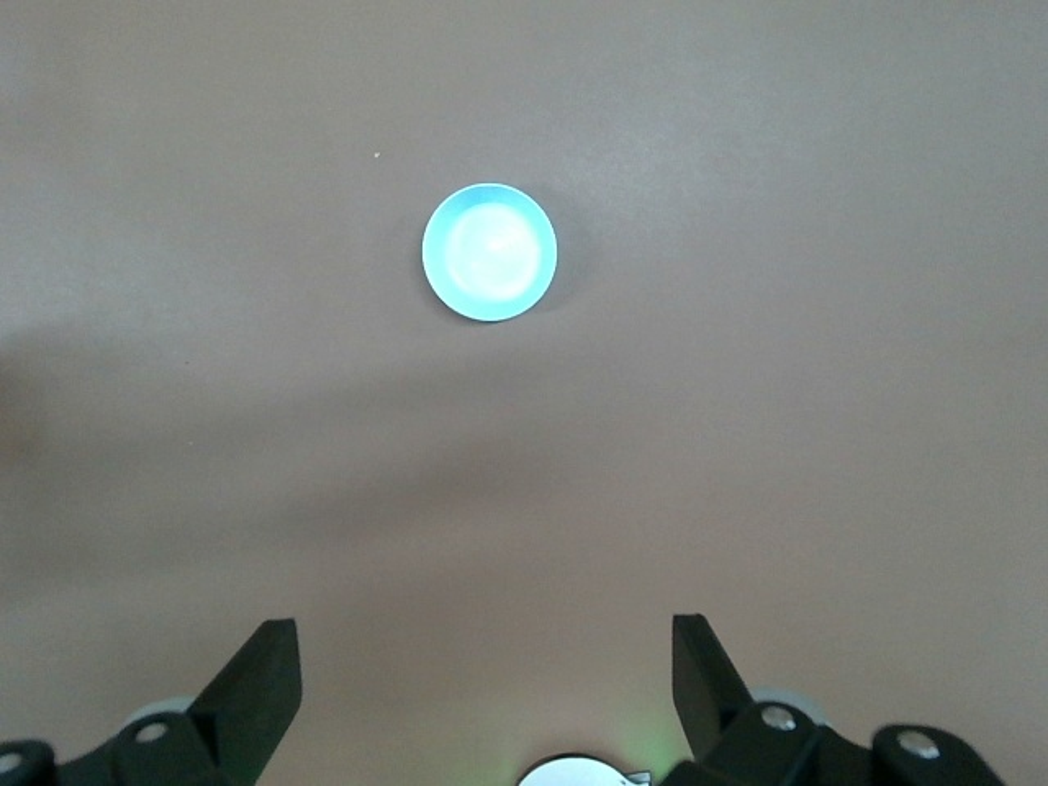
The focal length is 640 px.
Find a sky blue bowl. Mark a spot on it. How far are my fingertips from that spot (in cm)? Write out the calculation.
Where the fingertips would meet: pixel (486, 626), depth ≈ 16.4 cm
Sky blue bowl: pixel (488, 241), depth ≈ 59.6 cm
Ahead = object depth - fingertip depth = 59.6 - 16.4 = 43.2 cm
Right of the fingertips ≈ -2.6 cm
Down from the fingertips ≈ -20.5 cm
Straight-line distance = √(ahead² + right² + down²) = √(43.2² + (-2.6)² + (-20.5)²) = 47.9 cm
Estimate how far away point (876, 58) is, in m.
0.566
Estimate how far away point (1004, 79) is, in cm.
56.8
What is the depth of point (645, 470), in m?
0.648
